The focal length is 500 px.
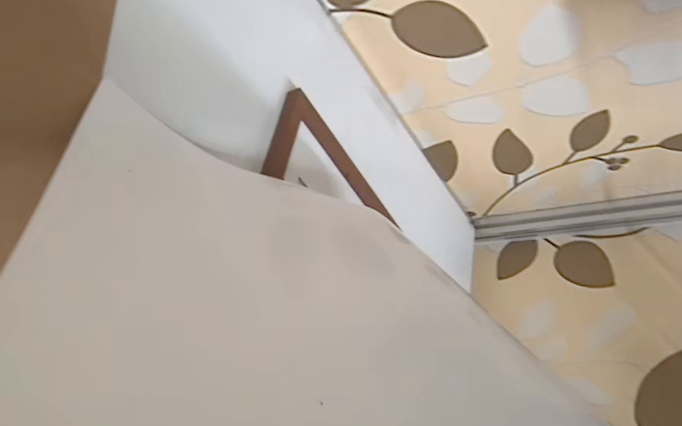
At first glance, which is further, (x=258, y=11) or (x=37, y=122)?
(x=258, y=11)

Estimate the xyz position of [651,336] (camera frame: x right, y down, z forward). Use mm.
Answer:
(442, 175, 796)

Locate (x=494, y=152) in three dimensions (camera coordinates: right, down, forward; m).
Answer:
(0.222, -0.080, 0.814)

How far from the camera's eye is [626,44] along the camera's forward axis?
0.633 m

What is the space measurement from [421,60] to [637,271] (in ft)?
1.552

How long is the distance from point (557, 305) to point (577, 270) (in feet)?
0.207

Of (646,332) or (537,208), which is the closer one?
(646,332)

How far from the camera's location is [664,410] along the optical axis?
29.35 inches

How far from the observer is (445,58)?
2.197 ft

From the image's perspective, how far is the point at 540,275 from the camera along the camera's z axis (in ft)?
3.008

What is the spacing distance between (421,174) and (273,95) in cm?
33.5

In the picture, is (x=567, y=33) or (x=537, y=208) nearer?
(x=567, y=33)

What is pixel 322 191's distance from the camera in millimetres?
527

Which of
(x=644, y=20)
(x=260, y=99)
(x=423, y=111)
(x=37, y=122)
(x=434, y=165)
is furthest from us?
(x=434, y=165)

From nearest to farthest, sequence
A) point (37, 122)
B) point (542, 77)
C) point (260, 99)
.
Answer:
1. point (37, 122)
2. point (260, 99)
3. point (542, 77)

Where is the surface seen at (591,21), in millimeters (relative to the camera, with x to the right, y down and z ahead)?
(259, -186, 610)

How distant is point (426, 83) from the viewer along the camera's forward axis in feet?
2.319

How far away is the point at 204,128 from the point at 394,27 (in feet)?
1.075

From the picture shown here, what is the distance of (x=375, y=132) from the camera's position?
649 mm

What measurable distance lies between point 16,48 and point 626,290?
34.19 inches

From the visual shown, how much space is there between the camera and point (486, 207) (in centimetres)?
94.4

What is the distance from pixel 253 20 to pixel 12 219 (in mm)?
288

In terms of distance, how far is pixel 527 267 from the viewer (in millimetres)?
935
